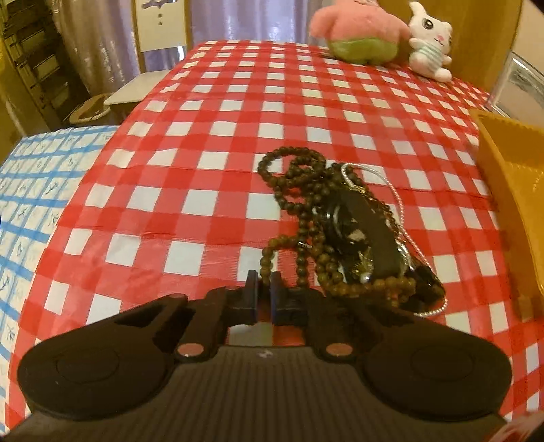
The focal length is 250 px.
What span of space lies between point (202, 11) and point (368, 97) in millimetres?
1275

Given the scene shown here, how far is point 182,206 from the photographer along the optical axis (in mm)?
208

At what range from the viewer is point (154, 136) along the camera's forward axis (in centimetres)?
26.7

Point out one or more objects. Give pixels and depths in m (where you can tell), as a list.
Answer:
- red checked tablecloth [211,143]: 0.258 m
- blue checked cloth [37,177]
- brown bead necklace [289,190]
- thin silver chain [400,204]
- chair [159,24]: 1.011 m

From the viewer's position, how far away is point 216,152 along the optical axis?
0.249 m

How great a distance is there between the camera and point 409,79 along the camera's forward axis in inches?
16.09

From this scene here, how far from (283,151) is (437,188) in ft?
0.568

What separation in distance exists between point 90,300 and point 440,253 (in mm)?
290

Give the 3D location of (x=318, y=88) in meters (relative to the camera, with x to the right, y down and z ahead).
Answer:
(0.081, -0.194, 0.346)

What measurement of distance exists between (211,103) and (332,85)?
0.194 metres

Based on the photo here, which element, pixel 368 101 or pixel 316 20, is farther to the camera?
pixel 316 20

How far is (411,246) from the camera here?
0.188 meters

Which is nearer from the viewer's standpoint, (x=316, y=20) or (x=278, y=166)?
(x=278, y=166)

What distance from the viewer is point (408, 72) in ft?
1.415

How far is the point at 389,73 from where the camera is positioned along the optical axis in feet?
1.357

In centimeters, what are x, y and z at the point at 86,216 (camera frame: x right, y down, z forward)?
(-17.0, 0.1, 19.7)

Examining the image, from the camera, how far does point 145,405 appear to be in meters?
0.038

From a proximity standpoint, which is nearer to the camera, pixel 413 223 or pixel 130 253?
pixel 130 253
